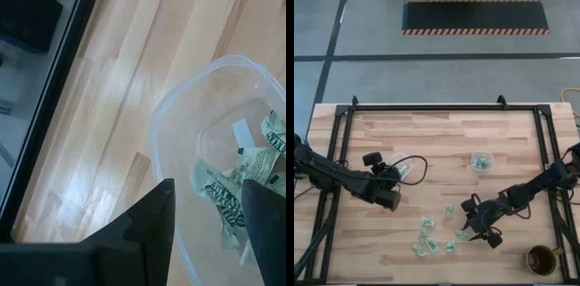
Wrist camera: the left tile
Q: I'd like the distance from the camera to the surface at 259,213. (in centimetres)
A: It's about 8.1 centimetres away.
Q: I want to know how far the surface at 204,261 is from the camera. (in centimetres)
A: Maybe 18.8 centimetres.
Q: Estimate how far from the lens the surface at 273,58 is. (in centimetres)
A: 17.9 centimetres, roughly.
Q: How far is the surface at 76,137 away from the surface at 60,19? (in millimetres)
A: The distance is about 2291 millimetres.
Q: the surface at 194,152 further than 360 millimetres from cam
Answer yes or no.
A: no
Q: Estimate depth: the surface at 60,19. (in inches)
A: I'd say 90.3 inches.
